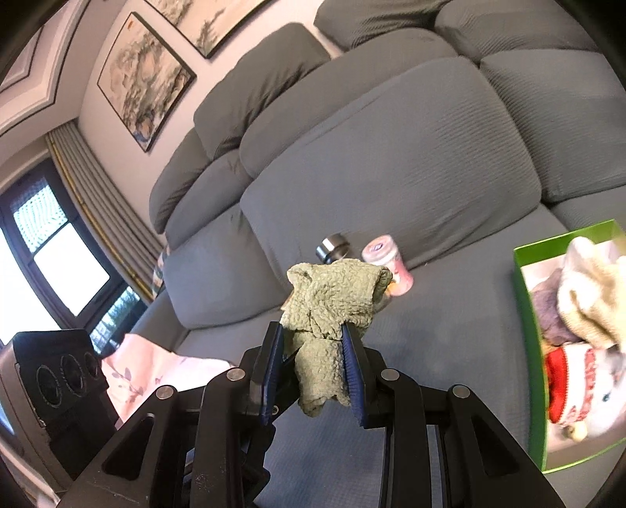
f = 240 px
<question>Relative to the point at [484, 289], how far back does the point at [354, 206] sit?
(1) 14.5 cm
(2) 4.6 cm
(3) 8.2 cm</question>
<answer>1</answer>
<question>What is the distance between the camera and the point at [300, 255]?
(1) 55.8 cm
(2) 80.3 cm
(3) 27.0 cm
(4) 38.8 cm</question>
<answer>1</answer>
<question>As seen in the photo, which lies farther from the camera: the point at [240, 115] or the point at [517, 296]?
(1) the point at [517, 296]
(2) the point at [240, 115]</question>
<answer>2</answer>
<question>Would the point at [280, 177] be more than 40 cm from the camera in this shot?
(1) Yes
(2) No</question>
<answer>1</answer>
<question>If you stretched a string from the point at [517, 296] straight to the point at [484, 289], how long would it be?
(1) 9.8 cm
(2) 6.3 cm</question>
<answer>2</answer>
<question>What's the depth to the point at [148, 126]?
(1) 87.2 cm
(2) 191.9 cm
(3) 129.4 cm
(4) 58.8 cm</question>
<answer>1</answer>
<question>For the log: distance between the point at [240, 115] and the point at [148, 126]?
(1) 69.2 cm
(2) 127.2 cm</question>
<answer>1</answer>
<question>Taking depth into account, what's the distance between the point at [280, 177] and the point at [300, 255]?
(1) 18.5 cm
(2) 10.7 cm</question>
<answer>1</answer>
